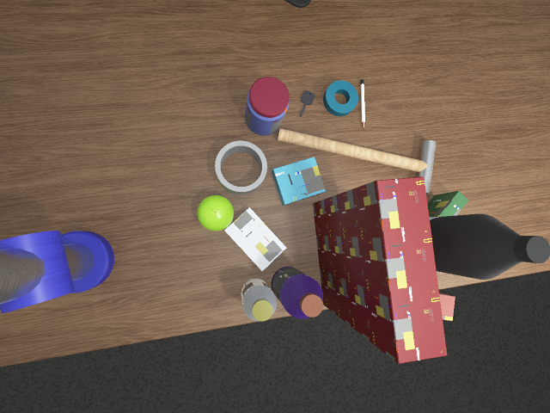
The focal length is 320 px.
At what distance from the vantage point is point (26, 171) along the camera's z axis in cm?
56.7

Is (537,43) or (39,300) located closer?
(39,300)

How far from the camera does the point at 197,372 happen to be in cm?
124.0

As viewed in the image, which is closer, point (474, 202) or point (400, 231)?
point (400, 231)

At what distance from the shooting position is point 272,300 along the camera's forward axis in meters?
0.494

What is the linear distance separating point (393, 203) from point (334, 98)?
0.357 meters

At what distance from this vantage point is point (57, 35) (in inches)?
23.38

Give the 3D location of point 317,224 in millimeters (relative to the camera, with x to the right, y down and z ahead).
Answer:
(83, 34, 612)

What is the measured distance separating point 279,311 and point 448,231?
1.097ft

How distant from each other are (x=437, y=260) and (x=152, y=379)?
1.194m

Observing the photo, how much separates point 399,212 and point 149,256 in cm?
44.7

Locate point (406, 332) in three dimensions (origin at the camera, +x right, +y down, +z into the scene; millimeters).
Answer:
(143, 138, 345)

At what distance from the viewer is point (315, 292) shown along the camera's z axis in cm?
46.0

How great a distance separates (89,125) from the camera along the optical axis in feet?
1.932

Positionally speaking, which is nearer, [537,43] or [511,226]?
[511,226]

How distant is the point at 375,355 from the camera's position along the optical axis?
1.342 m

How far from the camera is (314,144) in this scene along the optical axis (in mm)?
621
